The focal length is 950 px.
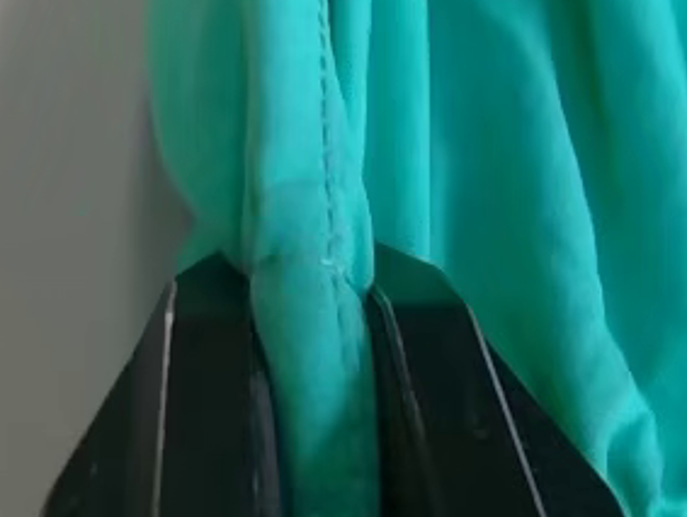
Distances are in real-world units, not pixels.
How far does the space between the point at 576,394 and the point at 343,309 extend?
4.8 centimetres

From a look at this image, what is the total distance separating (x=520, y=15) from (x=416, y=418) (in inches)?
3.12

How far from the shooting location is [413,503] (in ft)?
0.211

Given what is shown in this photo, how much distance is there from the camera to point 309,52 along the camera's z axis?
0.276ft

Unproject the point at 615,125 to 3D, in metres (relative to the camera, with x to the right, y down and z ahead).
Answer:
(0.037, -0.019, 0.134)

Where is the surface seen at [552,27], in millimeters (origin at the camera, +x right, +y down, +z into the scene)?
(29, -32, 133)

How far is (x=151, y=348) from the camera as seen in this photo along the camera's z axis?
66mm

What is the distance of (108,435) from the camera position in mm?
62

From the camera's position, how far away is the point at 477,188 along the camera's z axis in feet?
0.392

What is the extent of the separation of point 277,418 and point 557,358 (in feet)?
0.175

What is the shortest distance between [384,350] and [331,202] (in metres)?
0.014

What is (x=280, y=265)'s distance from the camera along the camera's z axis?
7.4cm

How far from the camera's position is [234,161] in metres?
0.087

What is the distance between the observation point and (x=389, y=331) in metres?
0.072

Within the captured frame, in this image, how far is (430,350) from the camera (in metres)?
0.071

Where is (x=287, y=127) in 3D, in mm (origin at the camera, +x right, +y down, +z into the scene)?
(-5, -11, 79)
